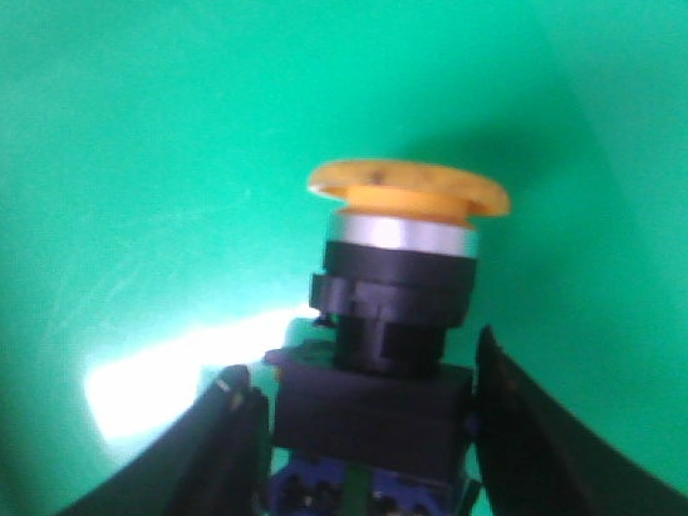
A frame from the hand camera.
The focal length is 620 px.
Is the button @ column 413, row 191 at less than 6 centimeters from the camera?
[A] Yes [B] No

[B]

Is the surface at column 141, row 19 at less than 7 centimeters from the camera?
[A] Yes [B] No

[B]

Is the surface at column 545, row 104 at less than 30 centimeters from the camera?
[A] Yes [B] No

[A]

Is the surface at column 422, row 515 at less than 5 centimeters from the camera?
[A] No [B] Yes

[A]

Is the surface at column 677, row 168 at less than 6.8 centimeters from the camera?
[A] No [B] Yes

[A]

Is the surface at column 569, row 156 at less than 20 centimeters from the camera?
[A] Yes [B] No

[A]

